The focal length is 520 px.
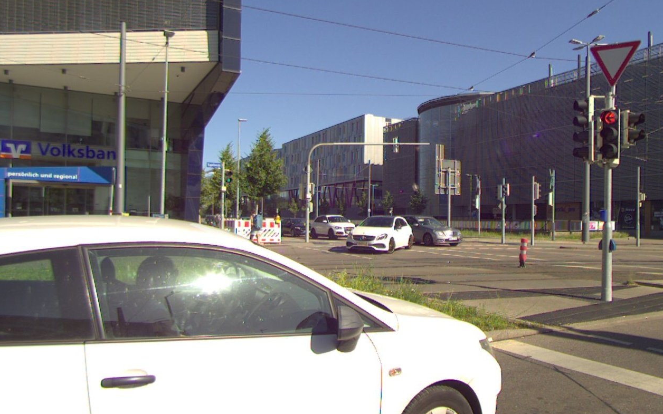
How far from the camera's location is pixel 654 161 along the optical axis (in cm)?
6375

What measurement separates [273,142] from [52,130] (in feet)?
44.7

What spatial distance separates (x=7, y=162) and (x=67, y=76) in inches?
230

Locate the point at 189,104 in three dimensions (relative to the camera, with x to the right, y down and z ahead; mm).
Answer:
(-9311, -6529, 34841)

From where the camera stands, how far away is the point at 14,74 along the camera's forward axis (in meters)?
29.2

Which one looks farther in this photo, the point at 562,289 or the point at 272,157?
the point at 272,157

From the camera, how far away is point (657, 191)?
63.2 meters

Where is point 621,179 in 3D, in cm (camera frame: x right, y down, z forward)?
(3866, -352, 6755)

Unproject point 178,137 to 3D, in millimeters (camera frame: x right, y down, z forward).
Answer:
(-9853, -4306, 34092)

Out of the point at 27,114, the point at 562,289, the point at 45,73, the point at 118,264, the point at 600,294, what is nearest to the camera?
the point at 118,264

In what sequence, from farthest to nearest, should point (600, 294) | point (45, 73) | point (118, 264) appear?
point (45, 73) → point (600, 294) → point (118, 264)

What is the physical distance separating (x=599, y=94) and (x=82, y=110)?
3058cm

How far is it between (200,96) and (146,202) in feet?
23.9

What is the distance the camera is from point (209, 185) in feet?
180

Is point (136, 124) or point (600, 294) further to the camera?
point (136, 124)

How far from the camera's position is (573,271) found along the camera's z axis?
1264cm

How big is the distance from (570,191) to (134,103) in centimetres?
6310

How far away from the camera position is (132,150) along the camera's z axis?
3320 centimetres

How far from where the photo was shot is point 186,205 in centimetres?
3259

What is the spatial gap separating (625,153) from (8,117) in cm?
6833

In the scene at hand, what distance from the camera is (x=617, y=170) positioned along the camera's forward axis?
68.3m

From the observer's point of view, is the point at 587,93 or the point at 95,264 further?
the point at 587,93

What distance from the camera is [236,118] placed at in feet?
134
